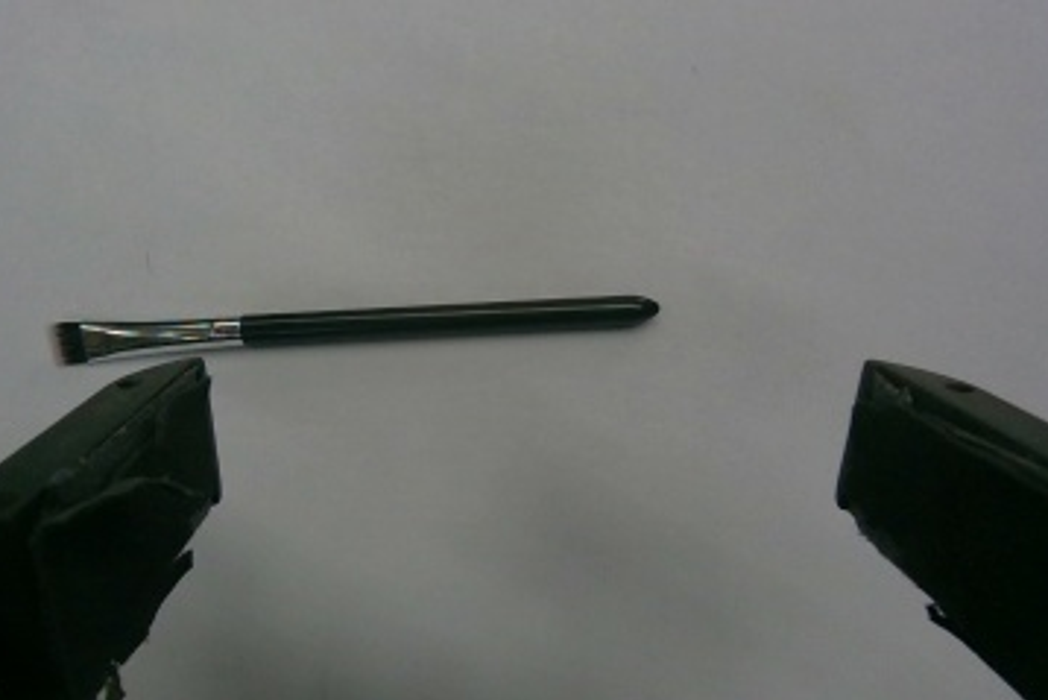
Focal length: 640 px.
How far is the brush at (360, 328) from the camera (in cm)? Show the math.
Physical size ≈ 15.1 cm
Endpoints: (57, 344), (657, 314)
Size in the image = √((657 - 57)² + (344 - 314)²) = 601 px
Distance from the camera = focal length × physical size / size in the image = 640 × 15.1 / 601 = 16.1 cm
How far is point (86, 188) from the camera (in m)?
0.176
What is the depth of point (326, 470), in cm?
15.3
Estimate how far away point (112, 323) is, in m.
0.161
